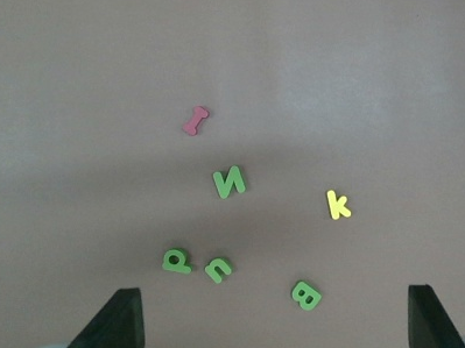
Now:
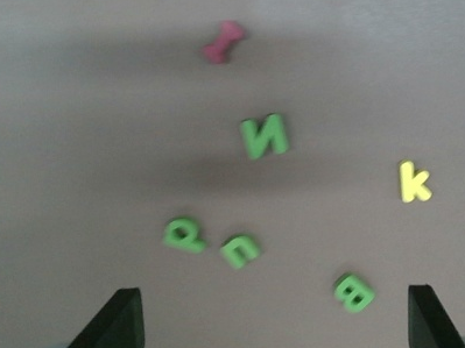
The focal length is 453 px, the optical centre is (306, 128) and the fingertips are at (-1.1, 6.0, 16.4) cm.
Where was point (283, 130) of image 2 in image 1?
[242, 176]
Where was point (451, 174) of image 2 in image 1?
[363, 197]
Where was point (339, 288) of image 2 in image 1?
[294, 291]
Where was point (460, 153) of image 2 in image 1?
[368, 181]
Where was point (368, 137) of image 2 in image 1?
[302, 176]
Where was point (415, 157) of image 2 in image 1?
[336, 187]
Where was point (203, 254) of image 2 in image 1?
[191, 274]
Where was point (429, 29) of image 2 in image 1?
[333, 99]
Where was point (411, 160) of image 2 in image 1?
[334, 189]
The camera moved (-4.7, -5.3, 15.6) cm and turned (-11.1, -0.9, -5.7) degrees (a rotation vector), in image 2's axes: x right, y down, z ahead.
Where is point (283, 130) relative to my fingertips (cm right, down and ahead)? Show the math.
Same point in image 1: (242, 176)
Lens distortion: small
Without the rotation = (242, 176) rotated by (11.1, 0.9, 5.7) degrees = (249, 82)
Parallax in y = 82 - 130 = -48 px
Pixels from centre = 82 - 128 = -46 px
Depth = (focal length × move down - pixels from centre × move ahead) / parallax = (453 × (-5.3) - (-46) × 15.6) / (-48) = (-2400.9 - (-717.6)) / (-48) = -1683.3 / (-48) = 35.1 cm
Right of the camera = (x - centre x) × depth / focal length = (283 - 306) × 35.1 / 453 = -1.8 cm
Down from the camera = (y - centre y) × depth / focal length = (130 - 128) × 35.1 / 453 = 0.2 cm
From the fingertips = (right, down, depth) - fingertips = (-1.8, 0.2, 35.1) - (-1.1, 6.0, 16.4) = (-0.7, -5.8, 18.7) cm
Between the fingers? no
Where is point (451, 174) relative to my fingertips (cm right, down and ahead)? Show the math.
Same point in image 1: (363, 197)
Lens distortion: small
Without the rotation = (363, 197) rotated by (11.1, 0.9, 5.7) degrees = (367, 115)
Parallax in x = 367 - 451 = -84 px
Pixels from centre = 367 - 306 = 61 px
Depth = (focal length × move right - pixels from centre × move ahead) / parallax = (453 × (-4.7) - 61 × 15.6) / (-84) = (-2129.1 - 951.6) / (-84) = -3080.7 / (-84) = 36.7 cm
Right of the camera = (x - centre x) × depth / focal length = (451 - 306) × 36.7 / 453 = 11.7 cm
Down from the camera = (y - centre y) × depth / focal length = (174 - 128) × 36.7 / 453 = 3.7 cm
From the fingertips = (right, down, depth) - fingertips = (11.7, 3.7, 36.7) - (-1.1, 6.0, 16.4) = (12.8, -2.3, 20.3) cm
Between the fingers? no
